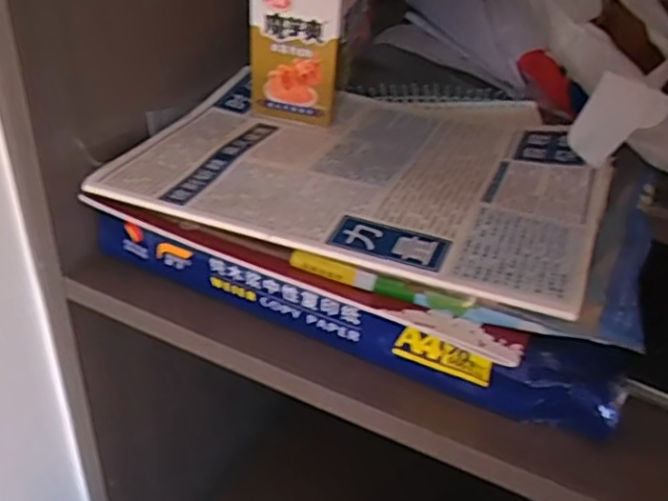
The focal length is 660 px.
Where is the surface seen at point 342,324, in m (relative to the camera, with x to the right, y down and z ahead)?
(0.005, 0.042, 0.372)

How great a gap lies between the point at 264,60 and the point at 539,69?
0.742 feet

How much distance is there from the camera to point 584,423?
325 millimetres

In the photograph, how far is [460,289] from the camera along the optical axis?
334 mm

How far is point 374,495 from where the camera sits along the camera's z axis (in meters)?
0.601

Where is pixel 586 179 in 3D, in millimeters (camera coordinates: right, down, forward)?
(159, -45, 415)

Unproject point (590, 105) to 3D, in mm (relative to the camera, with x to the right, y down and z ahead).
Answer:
(145, -82, 374)

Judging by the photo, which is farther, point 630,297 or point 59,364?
point 59,364

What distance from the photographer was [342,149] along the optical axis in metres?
0.453

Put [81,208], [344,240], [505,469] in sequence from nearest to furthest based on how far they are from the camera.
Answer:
[505,469]
[344,240]
[81,208]

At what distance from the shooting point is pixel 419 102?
539 mm

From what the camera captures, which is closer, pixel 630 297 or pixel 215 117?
pixel 630 297

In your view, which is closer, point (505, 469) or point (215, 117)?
point (505, 469)

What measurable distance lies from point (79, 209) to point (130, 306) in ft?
0.227

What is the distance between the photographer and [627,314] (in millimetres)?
320

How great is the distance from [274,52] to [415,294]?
211mm

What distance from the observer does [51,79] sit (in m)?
0.380

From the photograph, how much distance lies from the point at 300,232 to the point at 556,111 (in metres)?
0.273

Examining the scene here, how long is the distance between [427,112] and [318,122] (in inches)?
3.50

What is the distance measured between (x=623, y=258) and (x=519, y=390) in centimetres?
9.6

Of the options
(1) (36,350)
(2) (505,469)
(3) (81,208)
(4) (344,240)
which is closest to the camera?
(2) (505,469)

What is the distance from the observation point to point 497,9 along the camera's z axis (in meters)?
0.556

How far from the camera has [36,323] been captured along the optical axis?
0.470m
